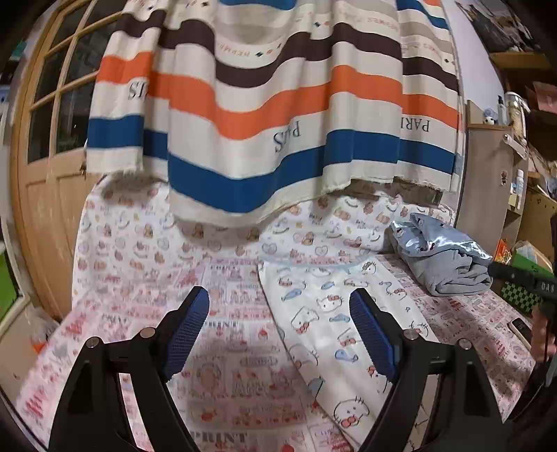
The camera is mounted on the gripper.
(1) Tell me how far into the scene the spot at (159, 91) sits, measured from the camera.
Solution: 342mm
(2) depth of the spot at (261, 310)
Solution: 309mm
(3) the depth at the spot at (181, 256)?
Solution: 465mm
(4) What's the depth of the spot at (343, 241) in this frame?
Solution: 518mm
